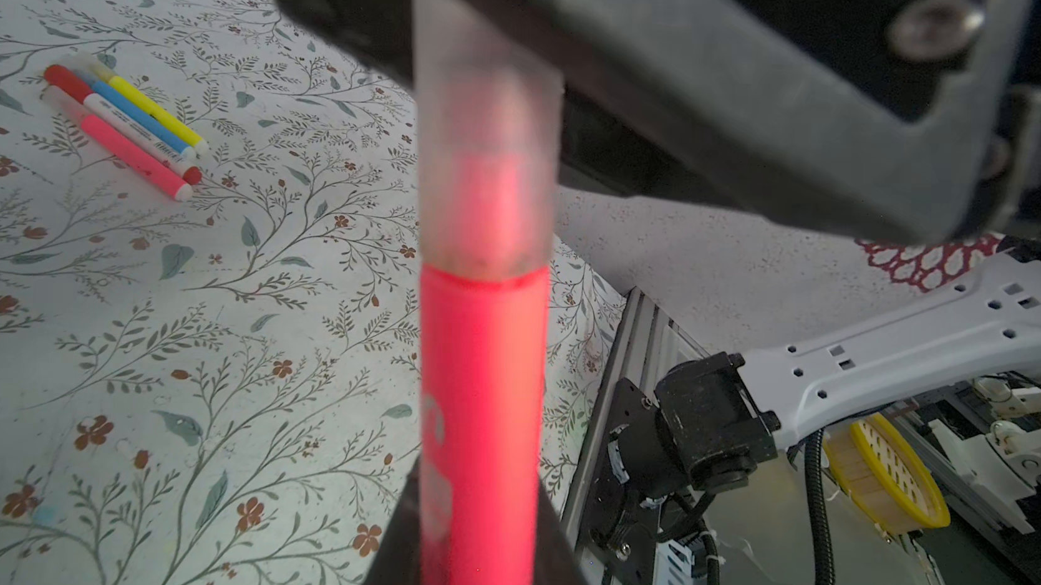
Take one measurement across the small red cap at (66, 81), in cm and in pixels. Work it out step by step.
True size ≈ 4.1 cm
Edges: (46, 68), (87, 95)
Apparent size = √((87 - 46)² + (95 - 68)²) = 49 px
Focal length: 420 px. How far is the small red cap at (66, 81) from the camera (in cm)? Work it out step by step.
Distance = focal length · true size / apparent size = 420 · 4.1 / 49 = 35.1 cm
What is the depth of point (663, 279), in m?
0.664
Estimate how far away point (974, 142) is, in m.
0.054
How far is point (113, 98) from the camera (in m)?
0.371
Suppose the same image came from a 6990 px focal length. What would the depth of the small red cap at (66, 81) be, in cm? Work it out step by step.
Distance = focal length · true size / apparent size = 6990 · 4.1 / 49 = 584.9 cm
